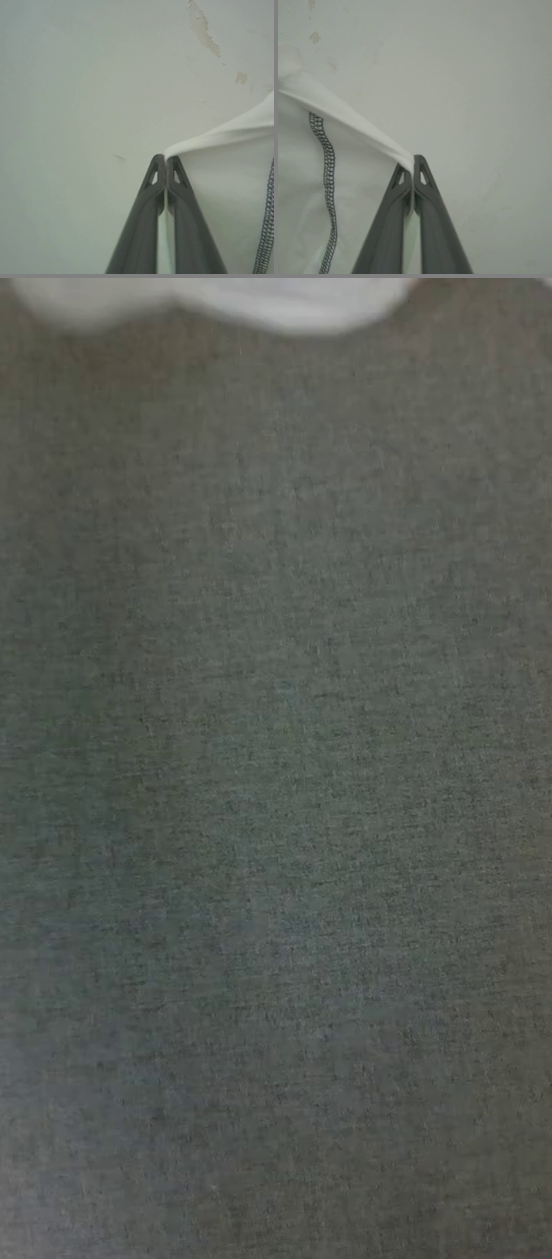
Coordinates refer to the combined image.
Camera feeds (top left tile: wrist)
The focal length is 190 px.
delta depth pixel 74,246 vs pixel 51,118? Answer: 4.2 centimeters
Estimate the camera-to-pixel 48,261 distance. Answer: 24.2 centimeters
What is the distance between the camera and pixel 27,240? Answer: 23.7 centimeters
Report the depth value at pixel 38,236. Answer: 23.5 centimeters
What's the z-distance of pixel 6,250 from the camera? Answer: 24.3 centimeters
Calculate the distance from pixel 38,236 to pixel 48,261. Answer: 3.6 centimeters
